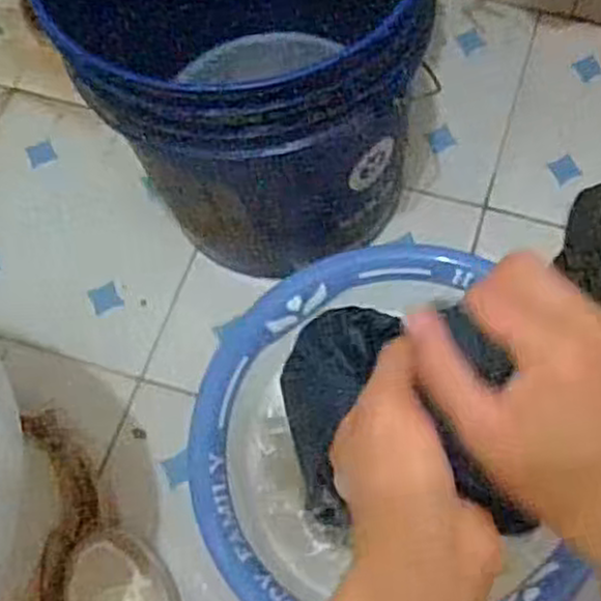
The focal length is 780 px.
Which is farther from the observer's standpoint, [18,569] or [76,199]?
[76,199]

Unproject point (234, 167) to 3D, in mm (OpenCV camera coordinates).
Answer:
(-56, -116, 687)

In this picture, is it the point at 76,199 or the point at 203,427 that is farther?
the point at 76,199

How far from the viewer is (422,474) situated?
0.283 m

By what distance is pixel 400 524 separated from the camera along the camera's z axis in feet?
0.902

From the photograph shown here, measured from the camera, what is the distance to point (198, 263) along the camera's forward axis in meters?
0.869

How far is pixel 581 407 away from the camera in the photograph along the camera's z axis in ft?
0.894

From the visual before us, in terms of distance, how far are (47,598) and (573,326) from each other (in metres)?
0.606

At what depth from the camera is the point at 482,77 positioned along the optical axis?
92.0 centimetres

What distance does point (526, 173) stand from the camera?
0.893 metres

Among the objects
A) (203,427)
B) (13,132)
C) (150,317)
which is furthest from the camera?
(13,132)

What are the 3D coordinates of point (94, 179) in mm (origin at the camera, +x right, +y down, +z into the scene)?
(-237, -141, 933)

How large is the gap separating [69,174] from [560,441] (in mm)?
784

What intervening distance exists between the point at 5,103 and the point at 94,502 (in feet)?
1.676

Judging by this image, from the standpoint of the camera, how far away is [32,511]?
29.15 inches

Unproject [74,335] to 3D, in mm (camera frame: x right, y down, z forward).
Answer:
(-236, 37, 849)

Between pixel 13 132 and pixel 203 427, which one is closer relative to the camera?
pixel 203 427

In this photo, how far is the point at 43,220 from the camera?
3.020 ft

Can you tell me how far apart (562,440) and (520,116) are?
0.714 meters

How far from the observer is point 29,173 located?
946 mm

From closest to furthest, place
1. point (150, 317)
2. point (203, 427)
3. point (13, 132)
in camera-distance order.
point (203, 427) → point (150, 317) → point (13, 132)

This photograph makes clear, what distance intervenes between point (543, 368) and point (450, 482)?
0.182 ft

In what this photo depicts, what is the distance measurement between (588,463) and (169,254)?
0.665 metres
